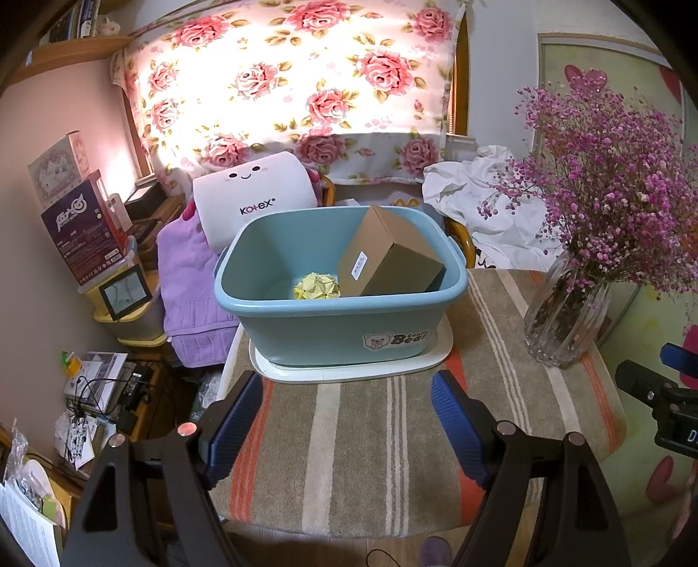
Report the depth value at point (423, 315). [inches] 12.6
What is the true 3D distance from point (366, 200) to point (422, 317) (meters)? 0.904
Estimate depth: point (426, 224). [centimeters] 43.3
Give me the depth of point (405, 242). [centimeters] 35.2
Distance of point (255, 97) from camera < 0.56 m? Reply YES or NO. NO
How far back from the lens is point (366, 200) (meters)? 1.105
